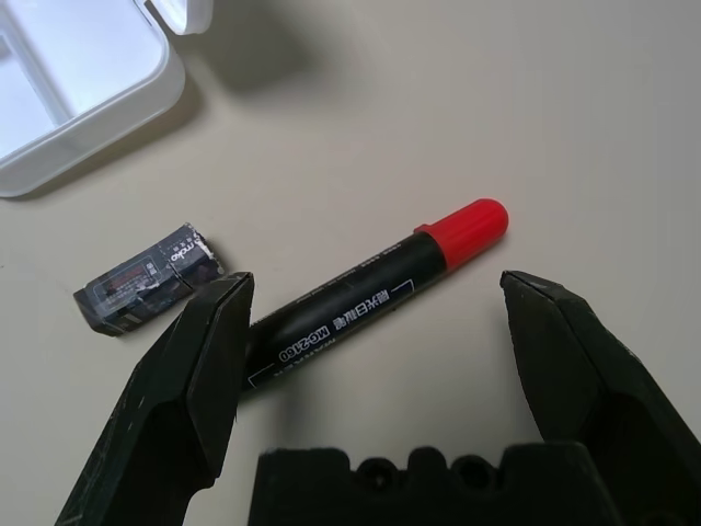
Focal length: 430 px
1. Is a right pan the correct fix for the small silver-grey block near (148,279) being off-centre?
no
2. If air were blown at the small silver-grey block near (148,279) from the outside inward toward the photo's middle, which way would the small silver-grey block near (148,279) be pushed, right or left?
right
